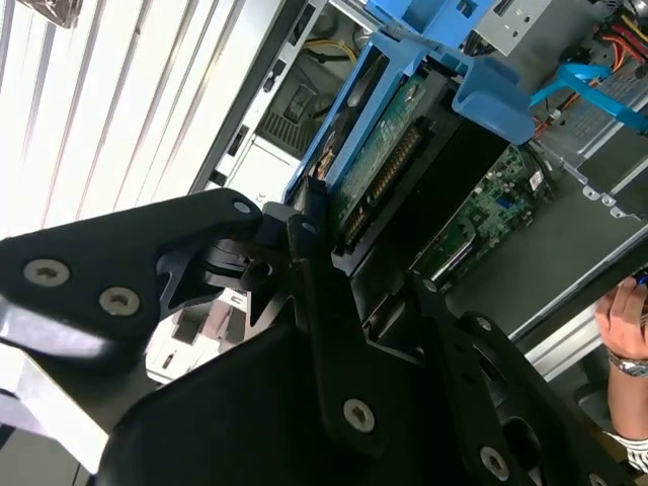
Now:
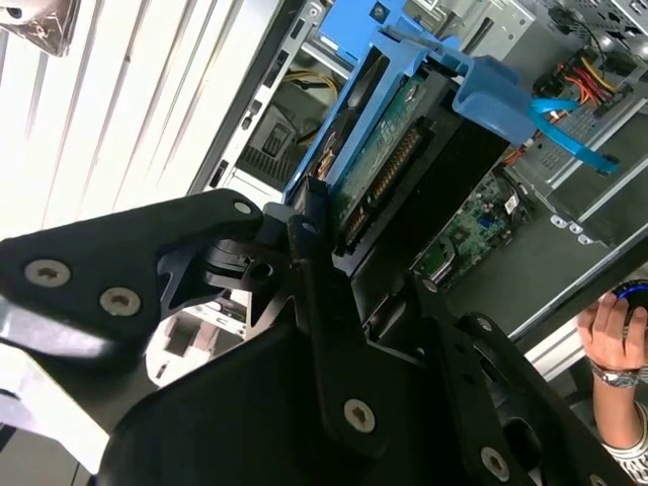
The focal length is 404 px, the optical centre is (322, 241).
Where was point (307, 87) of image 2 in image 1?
[324, 60]
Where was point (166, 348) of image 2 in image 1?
[174, 336]
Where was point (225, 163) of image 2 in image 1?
[245, 128]
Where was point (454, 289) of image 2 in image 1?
[470, 273]
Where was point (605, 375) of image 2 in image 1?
[622, 363]
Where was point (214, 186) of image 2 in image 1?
[232, 154]
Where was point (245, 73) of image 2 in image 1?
[269, 29]
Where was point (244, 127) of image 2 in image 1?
[266, 88]
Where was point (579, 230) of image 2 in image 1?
[612, 202]
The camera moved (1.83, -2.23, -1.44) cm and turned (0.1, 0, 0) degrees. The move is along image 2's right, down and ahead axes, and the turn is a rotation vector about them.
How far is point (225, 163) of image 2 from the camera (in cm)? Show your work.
Same point in image 1: (245, 128)
Lens distortion: small
With the camera's turn undone = (245, 128) rotated by (-0.1, 0, 0) degrees = (245, 129)
Disparity in y = 129 − 163 = -34 px
Pixels from centre = 129 − 241 = -112 px
Depth = (focal length × move down − pixels from centre × move ahead) ÷ disparity = (404 × (-2.23) − (-112) × (-1.44)) ÷ (-34) = (-900.92 − 161.28) ÷ (-34) = -1062.2 ÷ (-34) = 31.2 cm
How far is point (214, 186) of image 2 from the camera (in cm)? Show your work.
Same point in image 1: (232, 154)
Lens distortion: small
With the camera's turn undone = (232, 154) rotated by (-0.1, 0, 0) degrees = (232, 155)
Disparity in y = 155 − 186 = -31 px
Pixels from centre = 155 − 241 = -86 px
Depth = (focal length × move down − pixels from centre × move ahead) ÷ disparity = (404 × (-2.23) − (-86) × (-1.44)) ÷ (-31) = (-900.92 − 123.84) ÷ (-31) = -1024.76 ÷ (-31) = 33.1 cm
